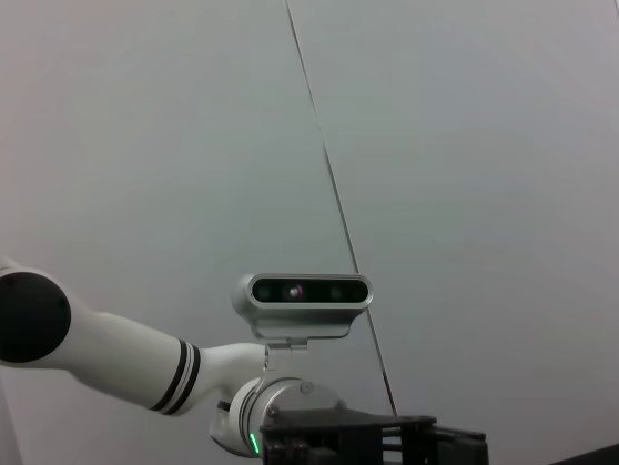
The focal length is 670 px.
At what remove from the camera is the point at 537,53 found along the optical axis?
0.79m

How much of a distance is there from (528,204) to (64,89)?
540mm

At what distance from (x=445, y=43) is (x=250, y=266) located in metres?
0.35

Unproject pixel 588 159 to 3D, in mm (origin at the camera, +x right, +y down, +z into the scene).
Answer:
(331, -87, 792)

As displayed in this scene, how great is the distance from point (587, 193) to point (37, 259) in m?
0.63

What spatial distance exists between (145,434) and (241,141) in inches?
13.28

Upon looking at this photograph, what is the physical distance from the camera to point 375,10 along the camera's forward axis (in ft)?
2.55

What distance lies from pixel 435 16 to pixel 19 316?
55.9 cm

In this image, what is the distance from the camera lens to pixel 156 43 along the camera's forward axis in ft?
2.48

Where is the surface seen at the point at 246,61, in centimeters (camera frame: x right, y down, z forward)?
(-7.1, -19.4, 76.3)

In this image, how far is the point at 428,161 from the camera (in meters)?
0.78

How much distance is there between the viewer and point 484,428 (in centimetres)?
76.2

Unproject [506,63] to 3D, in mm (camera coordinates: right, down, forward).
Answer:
(233, -200, 790)

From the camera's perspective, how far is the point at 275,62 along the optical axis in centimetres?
76.6

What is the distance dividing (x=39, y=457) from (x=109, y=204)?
279mm

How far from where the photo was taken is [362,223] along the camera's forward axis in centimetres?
76.7

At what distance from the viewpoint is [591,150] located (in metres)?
0.79

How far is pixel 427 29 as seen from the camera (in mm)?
783
